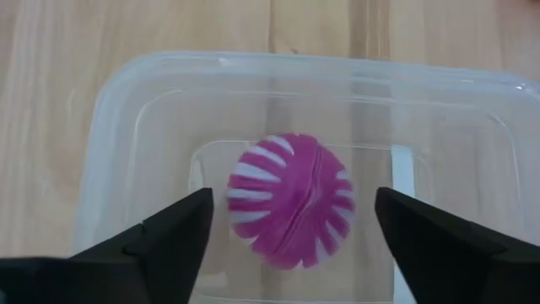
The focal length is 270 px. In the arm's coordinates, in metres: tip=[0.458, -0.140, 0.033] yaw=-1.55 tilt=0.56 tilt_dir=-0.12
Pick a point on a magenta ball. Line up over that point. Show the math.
Magenta ball: at (290, 210)
Where the gripper would land: (297, 202)
Offset right in the picture: about -0.003 m
Offset up in the picture: about -0.004 m
Picture right, in the arm's axes = (cos(yaw), sin(yaw)) = (cos(-1.55), sin(-1.55)) = (0.021, -1.000)
Picture up, in the arm's axes = (-sin(yaw), cos(yaw)) = (1.000, 0.021)
Move = offset right * picture right + offset up * picture up = -0.003 * (0.021, -1.000) + (-0.004) * (1.000, 0.021) = (-0.004, 0.003) m
New position = tip + move = (0.458, -0.140) + (-0.004, 0.003) = (0.454, -0.137) m
Distance to move = sqrt((-0.004)^2 + 0.003^2) = 0.005 m
Already lined up (within 0.02 m)? 0.005 < 0.02, so yes
